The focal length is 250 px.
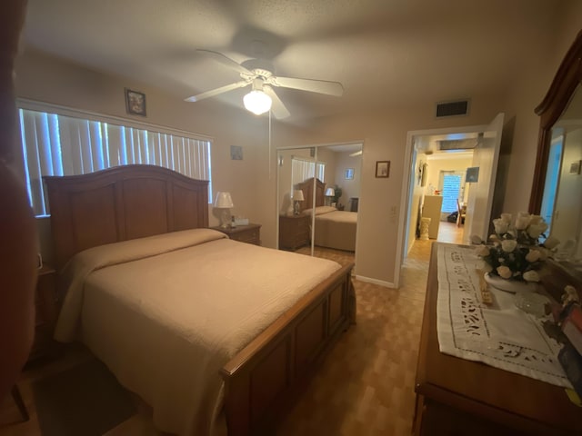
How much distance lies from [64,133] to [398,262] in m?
3.59

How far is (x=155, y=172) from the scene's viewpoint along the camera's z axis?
105 inches

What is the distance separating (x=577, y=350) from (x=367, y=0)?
5.42 feet

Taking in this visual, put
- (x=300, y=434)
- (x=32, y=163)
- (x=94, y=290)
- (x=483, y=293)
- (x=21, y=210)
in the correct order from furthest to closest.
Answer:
(x=32, y=163) → (x=94, y=290) → (x=300, y=434) → (x=483, y=293) → (x=21, y=210)

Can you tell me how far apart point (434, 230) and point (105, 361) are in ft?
20.5

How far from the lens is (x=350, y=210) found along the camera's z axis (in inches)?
151

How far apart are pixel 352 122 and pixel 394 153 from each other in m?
0.69

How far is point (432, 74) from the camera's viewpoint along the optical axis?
6.91 ft

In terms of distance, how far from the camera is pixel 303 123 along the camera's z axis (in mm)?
3617

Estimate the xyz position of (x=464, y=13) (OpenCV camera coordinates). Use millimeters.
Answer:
(949, -1124, 1393)

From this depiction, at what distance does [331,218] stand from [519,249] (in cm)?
292

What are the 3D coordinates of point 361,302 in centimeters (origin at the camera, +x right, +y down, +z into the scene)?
(78, 94, 281)

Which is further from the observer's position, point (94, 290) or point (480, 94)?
point (480, 94)

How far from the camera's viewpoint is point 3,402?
22cm

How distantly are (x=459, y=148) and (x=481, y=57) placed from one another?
2442 millimetres

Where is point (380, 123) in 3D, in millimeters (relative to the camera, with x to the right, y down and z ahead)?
(1078, -1144, 3059)

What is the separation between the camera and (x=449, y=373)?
73 cm

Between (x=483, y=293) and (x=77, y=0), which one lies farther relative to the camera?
(x=77, y=0)

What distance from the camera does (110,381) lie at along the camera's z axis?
1.71 m

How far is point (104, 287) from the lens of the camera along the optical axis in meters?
1.64

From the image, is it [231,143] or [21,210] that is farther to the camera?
[231,143]

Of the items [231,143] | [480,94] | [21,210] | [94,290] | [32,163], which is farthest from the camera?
[231,143]

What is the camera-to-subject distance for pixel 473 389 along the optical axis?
0.69 m
